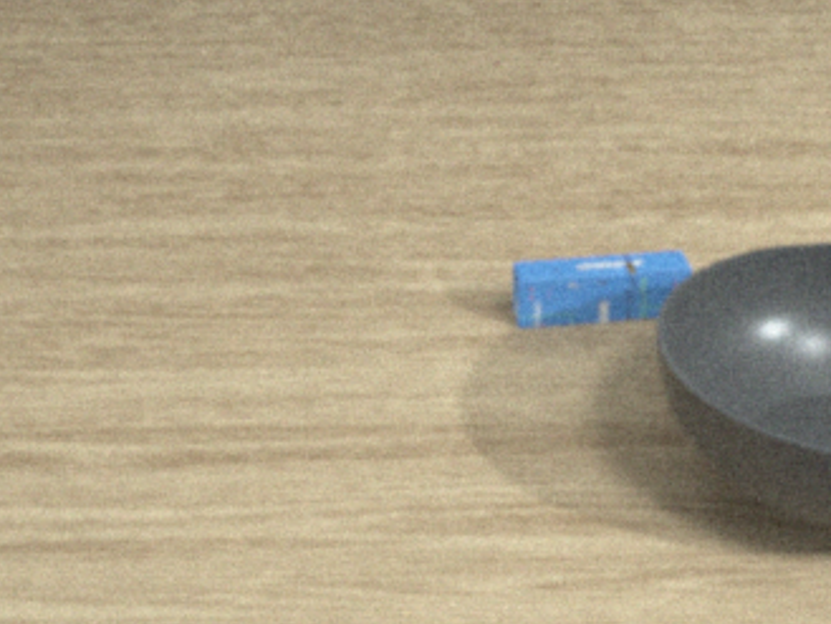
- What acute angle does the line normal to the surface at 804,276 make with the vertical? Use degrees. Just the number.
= 81
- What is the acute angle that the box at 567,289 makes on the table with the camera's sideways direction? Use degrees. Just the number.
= 5
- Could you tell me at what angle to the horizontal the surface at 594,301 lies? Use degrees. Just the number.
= 90
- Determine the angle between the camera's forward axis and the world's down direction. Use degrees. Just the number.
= 60
